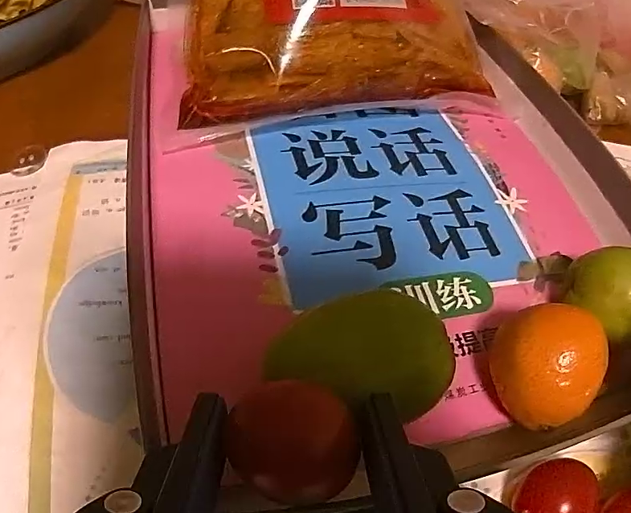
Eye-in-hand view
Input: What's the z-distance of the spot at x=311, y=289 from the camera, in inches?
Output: Estimated at 7.2 in.
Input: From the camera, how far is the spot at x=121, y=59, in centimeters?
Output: About 29.1 cm.
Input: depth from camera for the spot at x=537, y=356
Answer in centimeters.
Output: That's 13.9 cm.
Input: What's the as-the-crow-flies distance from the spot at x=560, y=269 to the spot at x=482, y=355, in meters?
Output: It's about 0.068 m.
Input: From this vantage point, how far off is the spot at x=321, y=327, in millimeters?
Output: 135 mm, roughly.
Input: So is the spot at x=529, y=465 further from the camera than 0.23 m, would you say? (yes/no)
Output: No.
